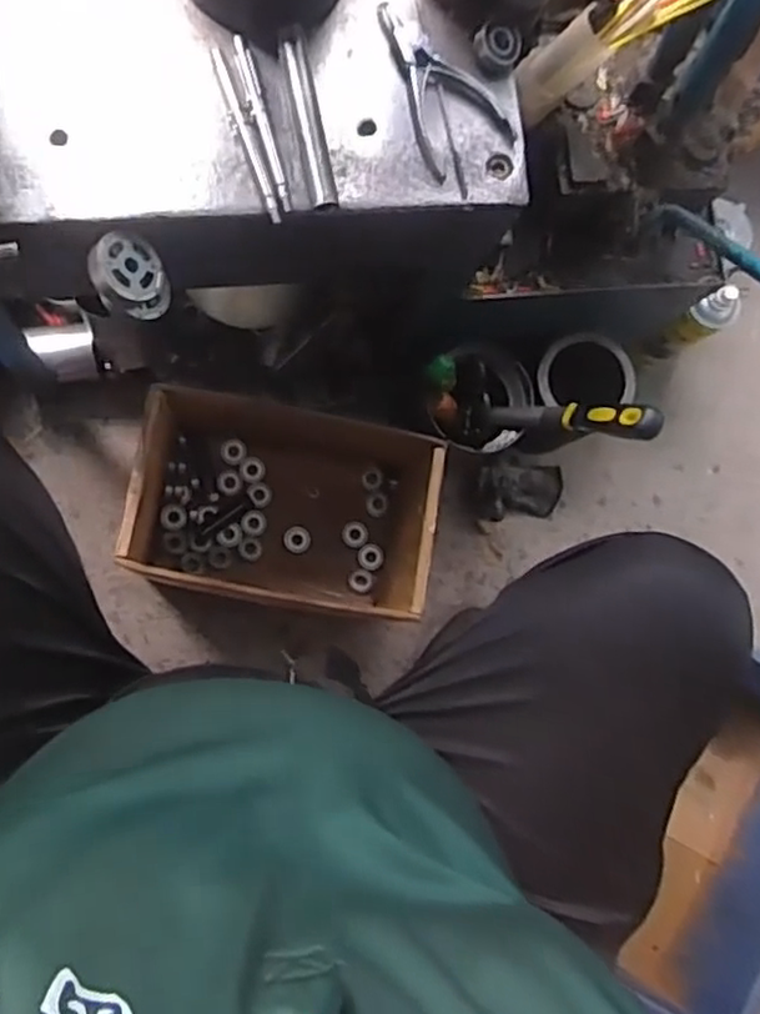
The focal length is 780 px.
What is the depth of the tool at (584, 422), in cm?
78.5
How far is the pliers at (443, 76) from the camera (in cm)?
58.8
